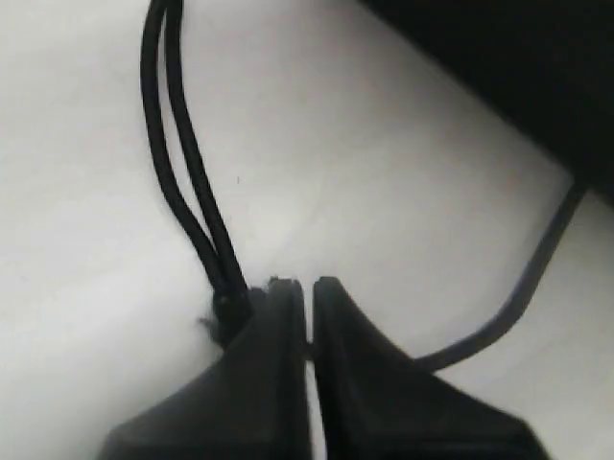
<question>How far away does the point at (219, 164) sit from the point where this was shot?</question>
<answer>approx. 20.9 cm</answer>
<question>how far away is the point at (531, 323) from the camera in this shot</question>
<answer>approx. 22.4 cm</answer>
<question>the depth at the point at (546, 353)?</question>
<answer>approx. 22.2 cm</answer>
